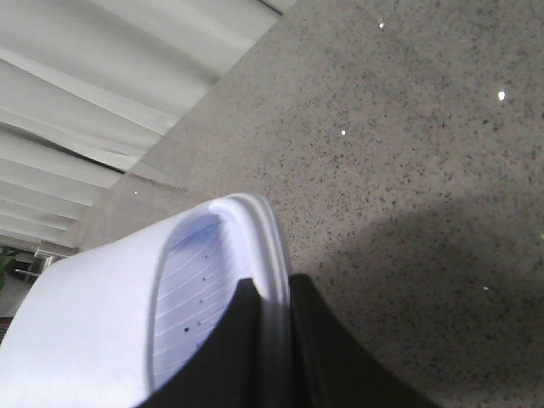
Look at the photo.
Find the real distance, not the image one, between pixel (x=421, y=37) and pixel (x=503, y=219).
Answer: That's roughly 16.5 cm.
Is pixel (x=421, y=37) nearer the camera than pixel (x=503, y=219), or is it the reverse?
Answer: The closer one is pixel (x=503, y=219).
How far is pixel (x=201, y=110) from me, looking through this camera?
Answer: 69.6 cm or so.
Quick one: depth of pixel (x=3, y=18)?
Answer: Approximately 57.9 cm.
From the camera, how far is pixel (x=229, y=161)?
Answer: Approximately 53.6 cm.
Find the distance between pixel (x=229, y=161) and pixel (x=3, y=18).
Answer: Close to 37.8 cm.
Can you tell how far pixel (x=96, y=189) is from the camera?
Answer: 113.2 cm, roughly.
